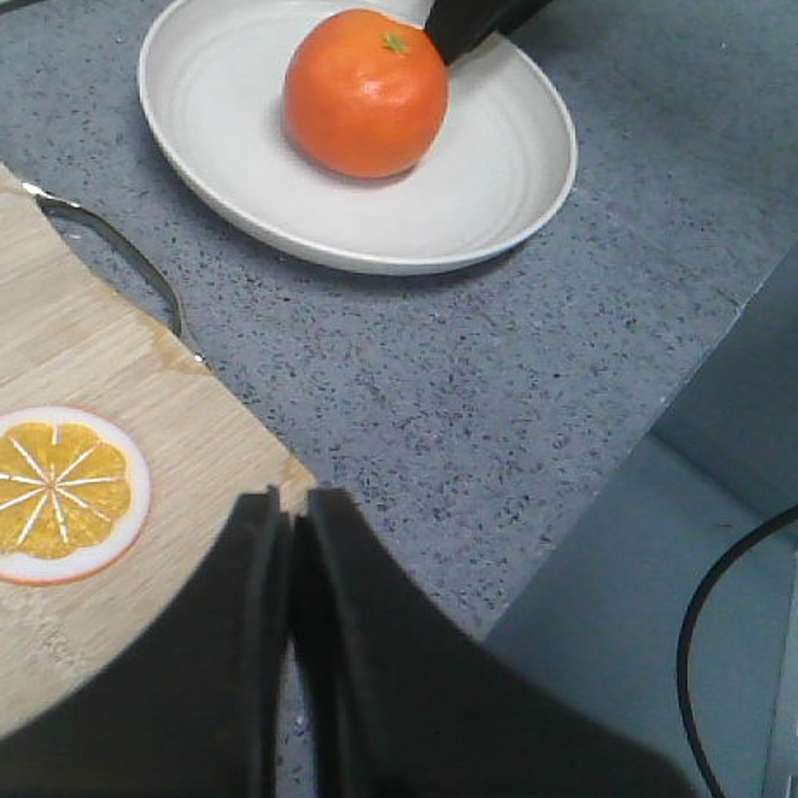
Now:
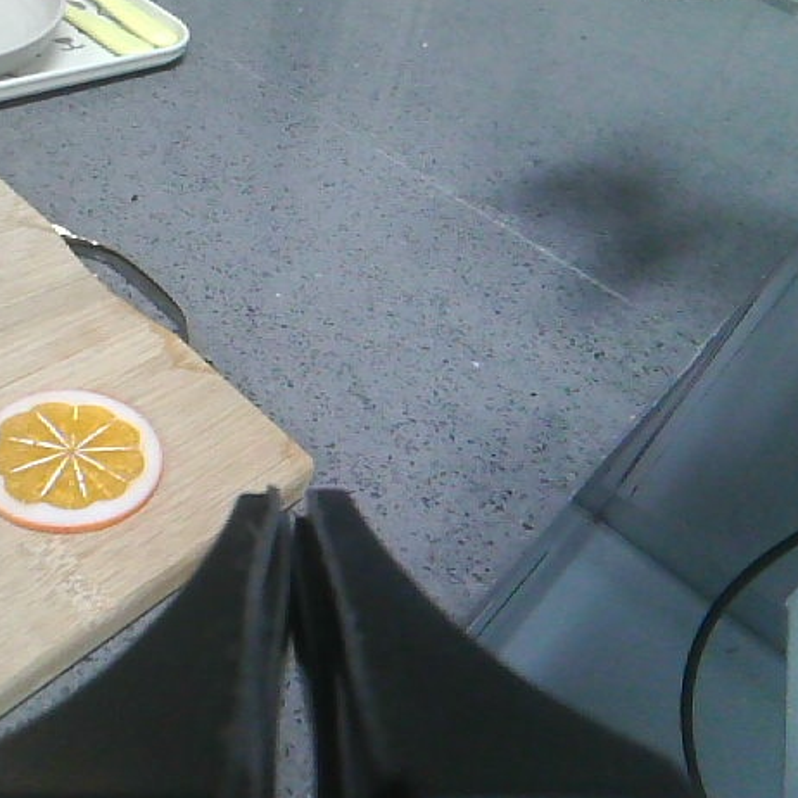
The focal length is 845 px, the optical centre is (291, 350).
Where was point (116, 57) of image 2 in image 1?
out of view
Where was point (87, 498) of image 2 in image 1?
[68, 543]
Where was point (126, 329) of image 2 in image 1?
[110, 321]
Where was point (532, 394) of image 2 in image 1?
[556, 376]
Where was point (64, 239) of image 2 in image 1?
[39, 202]
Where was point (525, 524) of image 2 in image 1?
[543, 536]
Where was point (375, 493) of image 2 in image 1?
[382, 505]
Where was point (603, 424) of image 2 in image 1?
[631, 409]
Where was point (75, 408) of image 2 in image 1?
[54, 430]
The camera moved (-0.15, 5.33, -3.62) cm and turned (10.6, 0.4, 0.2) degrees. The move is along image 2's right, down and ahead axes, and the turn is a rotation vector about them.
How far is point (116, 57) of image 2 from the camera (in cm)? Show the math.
Match in image 1: out of view, so can't triangulate
Depth by eye ≈ 49.5 cm
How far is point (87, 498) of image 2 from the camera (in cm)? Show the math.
Match in image 1: (68, 543)
Lens distortion: small
Corrected for the turn = (68, 543) rotated by (-10.6, -0.4, -0.2) degrees = (48, 718)
Disparity in y = 718 - 498 = 220 px
Pixels from centre = 718 - 350 = 368 px
Depth = (focal length * move down - pixels from centre * move ahead) / disparity = (845 * 5.33 - 368 * (-3.62)) / 220 = (4503.85 - (-1332.16)) / 220 = 5836.01 / 220 = 26.5 cm
